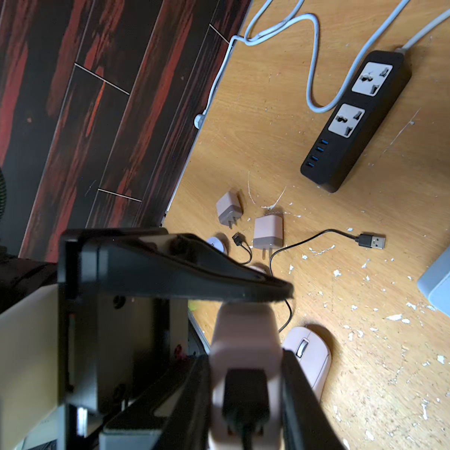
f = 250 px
Any idea how wide the power strip at pixel x=374, y=89 is? Reply in plain English. Answer: I'd put it at 5.4cm.
Judging from the image, how far is the pink wireless mouse at pixel x=304, y=342 from the power strip at pixel x=374, y=89? Reply in plain English. Answer: Best guess: 28.8cm.
What is the distance between the camera and the power strip at pixel x=374, y=89? Reply in plain English. Answer: Depth: 29.1cm.
Depth reading at the pink wireless mouse? Reply in plain English. Answer: It's roughly 29.9cm from the lens.
